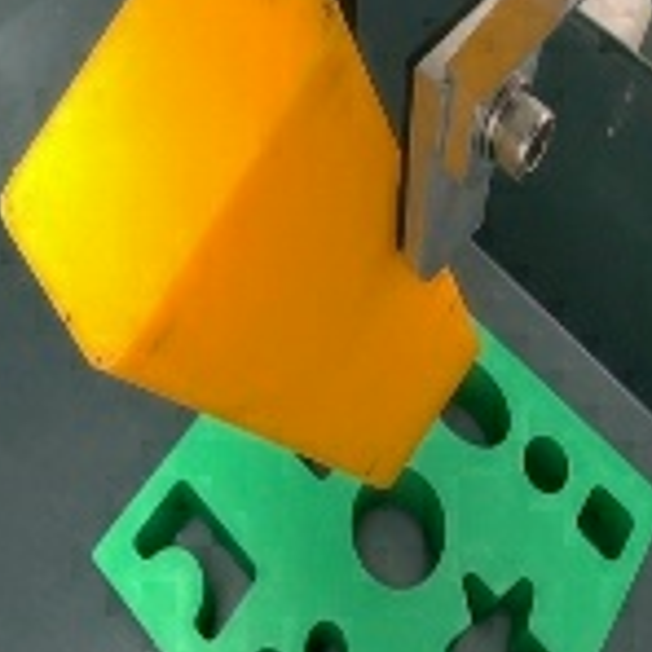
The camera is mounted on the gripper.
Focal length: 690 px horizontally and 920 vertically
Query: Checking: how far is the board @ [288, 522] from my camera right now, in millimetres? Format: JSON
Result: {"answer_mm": 383}
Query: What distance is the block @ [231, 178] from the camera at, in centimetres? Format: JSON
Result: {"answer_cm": 11.4}
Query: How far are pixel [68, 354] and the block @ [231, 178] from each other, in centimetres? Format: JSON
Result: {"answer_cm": 39.6}
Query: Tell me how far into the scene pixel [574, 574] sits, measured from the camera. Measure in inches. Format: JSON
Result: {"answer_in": 14.7}
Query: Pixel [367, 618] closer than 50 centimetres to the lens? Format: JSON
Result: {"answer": true}
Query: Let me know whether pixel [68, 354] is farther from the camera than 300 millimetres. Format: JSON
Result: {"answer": true}
